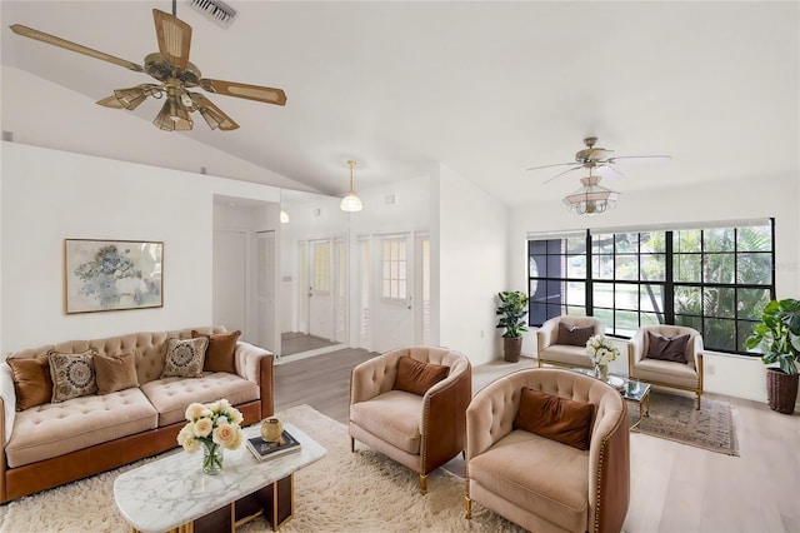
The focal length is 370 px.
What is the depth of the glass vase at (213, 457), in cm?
215.8
